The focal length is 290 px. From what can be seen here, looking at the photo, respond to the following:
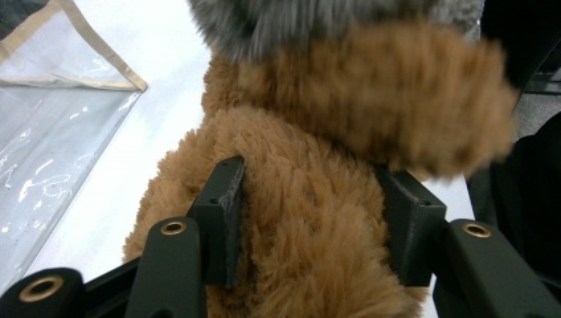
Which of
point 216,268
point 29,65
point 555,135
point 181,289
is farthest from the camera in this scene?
point 29,65

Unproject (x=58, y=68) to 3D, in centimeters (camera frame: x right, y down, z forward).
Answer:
(-25.6, -10.5, 32.9)

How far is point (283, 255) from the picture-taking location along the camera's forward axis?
76 millimetres

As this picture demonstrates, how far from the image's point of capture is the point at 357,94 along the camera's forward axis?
9.6 centimetres

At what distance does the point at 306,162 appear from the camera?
3.63 inches

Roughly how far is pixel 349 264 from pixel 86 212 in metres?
0.22

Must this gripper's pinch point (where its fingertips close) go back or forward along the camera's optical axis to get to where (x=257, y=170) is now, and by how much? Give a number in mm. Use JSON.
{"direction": "back", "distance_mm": 21}

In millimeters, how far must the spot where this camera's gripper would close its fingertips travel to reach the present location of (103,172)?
203

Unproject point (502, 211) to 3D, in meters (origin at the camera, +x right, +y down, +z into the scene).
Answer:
(0.204, 0.048, 0.259)

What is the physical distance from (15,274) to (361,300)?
9.64 inches

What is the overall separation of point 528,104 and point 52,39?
128.8 cm

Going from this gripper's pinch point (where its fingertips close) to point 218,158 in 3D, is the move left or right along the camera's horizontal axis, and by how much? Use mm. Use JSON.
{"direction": "left", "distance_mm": 32}

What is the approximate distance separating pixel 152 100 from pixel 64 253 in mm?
153

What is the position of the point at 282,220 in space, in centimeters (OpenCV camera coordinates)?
(0.1, 1.8, 8.1)

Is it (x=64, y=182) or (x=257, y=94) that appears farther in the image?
(x=64, y=182)

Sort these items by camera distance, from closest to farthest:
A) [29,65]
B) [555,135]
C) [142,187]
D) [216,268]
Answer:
[216,268] → [142,187] → [555,135] → [29,65]

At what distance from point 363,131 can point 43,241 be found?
0.24 m

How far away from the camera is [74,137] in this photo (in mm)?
266

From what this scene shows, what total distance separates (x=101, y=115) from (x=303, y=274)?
283mm

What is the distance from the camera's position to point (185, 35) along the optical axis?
34.5 cm

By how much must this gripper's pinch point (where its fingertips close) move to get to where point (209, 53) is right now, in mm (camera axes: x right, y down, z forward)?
(-88, -123, 205)

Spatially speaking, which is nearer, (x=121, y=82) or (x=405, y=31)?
(x=405, y=31)

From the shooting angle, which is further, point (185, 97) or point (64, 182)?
point (185, 97)

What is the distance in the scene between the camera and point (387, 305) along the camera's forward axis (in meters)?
0.07

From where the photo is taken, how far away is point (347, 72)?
96 millimetres

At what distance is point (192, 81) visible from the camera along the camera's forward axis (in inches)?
11.62

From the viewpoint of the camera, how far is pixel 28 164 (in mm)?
252
